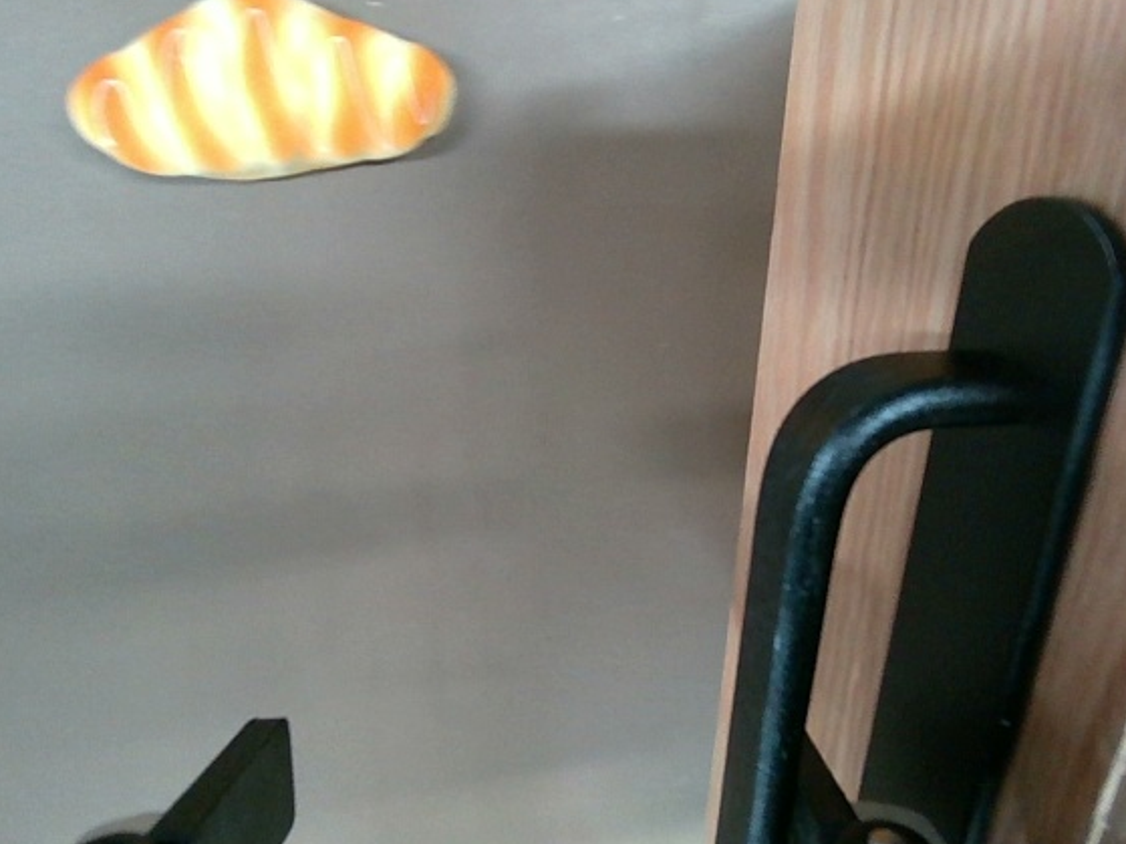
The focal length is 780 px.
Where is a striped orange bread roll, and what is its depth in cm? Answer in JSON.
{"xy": [260, 83], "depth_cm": 27.5}
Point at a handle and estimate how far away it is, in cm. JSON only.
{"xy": [810, 550], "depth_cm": 11.0}
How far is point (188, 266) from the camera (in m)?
0.33
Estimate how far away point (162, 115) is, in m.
0.28
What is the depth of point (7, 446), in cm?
34.2
